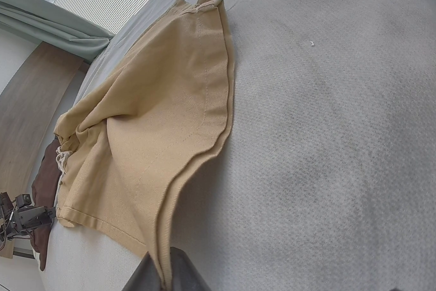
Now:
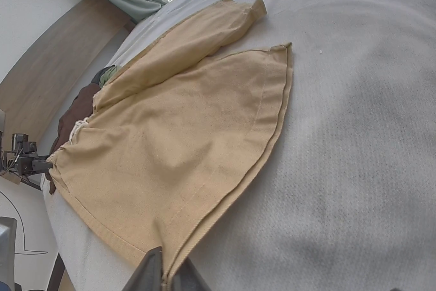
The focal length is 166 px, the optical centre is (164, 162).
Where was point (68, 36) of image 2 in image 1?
[25, 93]
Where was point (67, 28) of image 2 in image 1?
[23, 85]
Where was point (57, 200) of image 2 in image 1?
[49, 279]
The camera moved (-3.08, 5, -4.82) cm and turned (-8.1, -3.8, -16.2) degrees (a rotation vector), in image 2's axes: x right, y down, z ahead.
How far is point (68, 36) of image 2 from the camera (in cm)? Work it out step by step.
Match in image 1: (25, 93)
Lens distortion: too large to triangulate
Depth ≈ 85.2 cm
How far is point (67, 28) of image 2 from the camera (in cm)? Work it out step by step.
Match in image 1: (23, 85)
Lens distortion: too large to triangulate
Depth ≈ 84.1 cm
